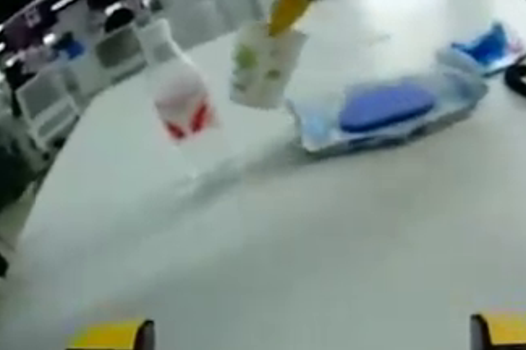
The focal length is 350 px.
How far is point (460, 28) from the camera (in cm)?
57.1
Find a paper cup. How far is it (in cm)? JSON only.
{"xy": [263, 59], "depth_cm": 30.3}
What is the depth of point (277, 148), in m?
0.389
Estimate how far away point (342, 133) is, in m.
0.361
